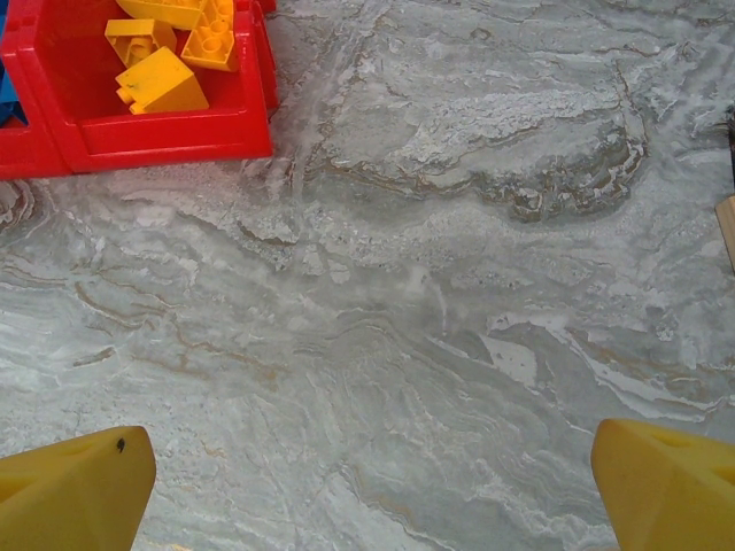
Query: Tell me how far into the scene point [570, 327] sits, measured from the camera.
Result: Approx. 10.0 in
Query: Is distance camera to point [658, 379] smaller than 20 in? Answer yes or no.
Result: Yes
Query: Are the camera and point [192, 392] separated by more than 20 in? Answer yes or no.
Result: No
